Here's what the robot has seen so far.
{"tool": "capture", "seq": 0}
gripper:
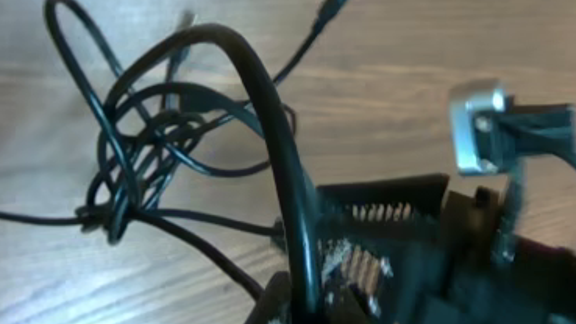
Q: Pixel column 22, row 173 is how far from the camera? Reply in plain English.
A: The distance between the lens and pixel column 22, row 173 is 0.372 meters.
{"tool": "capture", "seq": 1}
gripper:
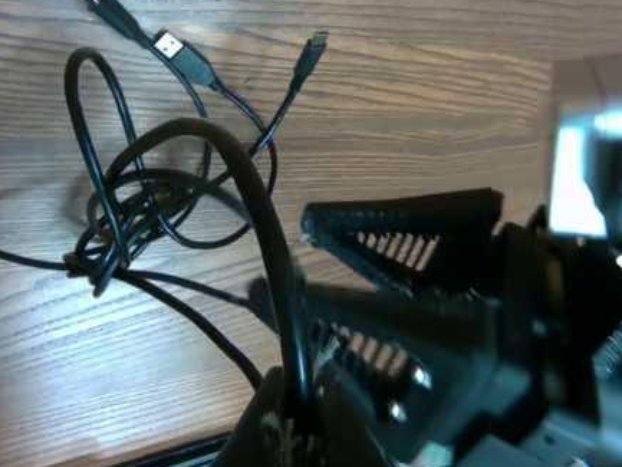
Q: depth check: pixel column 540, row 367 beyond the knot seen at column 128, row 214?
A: no
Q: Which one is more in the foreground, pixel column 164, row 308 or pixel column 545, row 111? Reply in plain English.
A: In the depth comparison of pixel column 164, row 308 and pixel column 545, row 111, the closer one is pixel column 164, row 308.
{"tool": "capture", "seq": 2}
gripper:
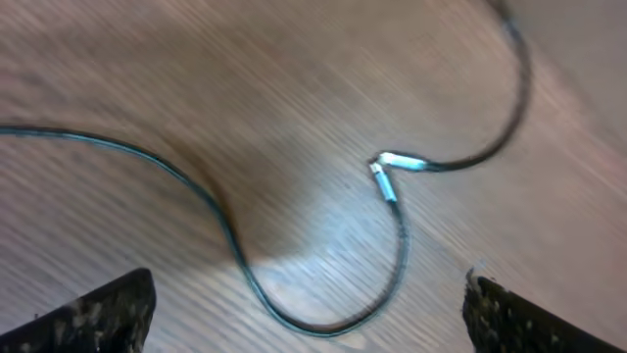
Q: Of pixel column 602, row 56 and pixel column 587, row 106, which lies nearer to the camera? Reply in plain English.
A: Comparing how far pixel column 602, row 56 and pixel column 587, row 106 are from the camera, the nearer is pixel column 602, row 56.
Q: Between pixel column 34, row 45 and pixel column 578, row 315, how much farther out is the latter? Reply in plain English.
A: Compared with pixel column 34, row 45, pixel column 578, row 315 is farther from the lens by 0.083 meters.
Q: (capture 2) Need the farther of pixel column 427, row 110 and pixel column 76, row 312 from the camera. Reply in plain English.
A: Between pixel column 427, row 110 and pixel column 76, row 312, the one lying at greater depth is pixel column 427, row 110.
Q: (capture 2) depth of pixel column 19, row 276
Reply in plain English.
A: From the lens, pixel column 19, row 276 is about 0.183 meters away.
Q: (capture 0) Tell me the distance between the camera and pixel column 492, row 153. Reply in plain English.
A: From where the picture was taken, pixel column 492, row 153 is about 0.223 meters away.
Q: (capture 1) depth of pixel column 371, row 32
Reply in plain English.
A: By my estimate, pixel column 371, row 32 is 0.340 meters from the camera.
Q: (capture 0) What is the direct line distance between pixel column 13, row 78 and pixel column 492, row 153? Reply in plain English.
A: Measured in 3D, the distance from pixel column 13, row 78 to pixel column 492, row 153 is 0.314 meters.
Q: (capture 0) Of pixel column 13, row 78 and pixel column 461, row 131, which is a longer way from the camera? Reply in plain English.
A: Of pixel column 13, row 78 and pixel column 461, row 131, the one sitting further away is pixel column 13, row 78.
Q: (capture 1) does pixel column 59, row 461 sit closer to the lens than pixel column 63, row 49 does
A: no
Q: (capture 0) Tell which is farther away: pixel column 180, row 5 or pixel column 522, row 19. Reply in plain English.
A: When pixel column 180, row 5 and pixel column 522, row 19 are compared by camera distance, the farther is pixel column 522, row 19.
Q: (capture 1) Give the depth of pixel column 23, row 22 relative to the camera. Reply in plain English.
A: The camera sees pixel column 23, row 22 at a depth of 0.246 meters.
